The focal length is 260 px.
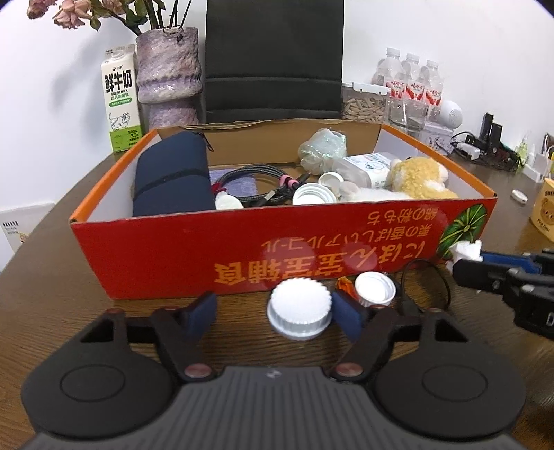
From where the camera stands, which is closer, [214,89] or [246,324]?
[246,324]

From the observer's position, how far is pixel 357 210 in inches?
5.64

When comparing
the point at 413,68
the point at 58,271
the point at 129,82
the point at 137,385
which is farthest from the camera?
the point at 413,68

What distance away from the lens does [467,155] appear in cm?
50.3

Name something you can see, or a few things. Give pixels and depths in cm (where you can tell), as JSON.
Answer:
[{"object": "orange scrap", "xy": [343, 284]}, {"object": "red box", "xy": [242, 256], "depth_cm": 15.1}, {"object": "brown desk", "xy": [52, 277]}, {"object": "big white ribbed cap", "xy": [298, 311], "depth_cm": 14.8}]

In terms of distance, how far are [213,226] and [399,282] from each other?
0.465ft

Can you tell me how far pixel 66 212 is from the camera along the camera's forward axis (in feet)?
0.893

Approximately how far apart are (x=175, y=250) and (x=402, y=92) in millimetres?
603

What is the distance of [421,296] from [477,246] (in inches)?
2.31

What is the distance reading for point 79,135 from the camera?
519 mm

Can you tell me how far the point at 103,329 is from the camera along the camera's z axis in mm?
78

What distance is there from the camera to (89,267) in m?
0.193

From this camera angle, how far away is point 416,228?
16.3 cm

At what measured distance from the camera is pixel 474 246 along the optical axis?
14.4 cm

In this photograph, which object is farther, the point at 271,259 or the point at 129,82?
the point at 129,82

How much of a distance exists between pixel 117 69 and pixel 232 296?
1.675 feet

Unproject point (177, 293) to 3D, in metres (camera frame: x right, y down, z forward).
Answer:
(-0.067, 0.042, 0.165)

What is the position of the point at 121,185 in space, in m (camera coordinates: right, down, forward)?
(-0.129, -0.039, 0.189)
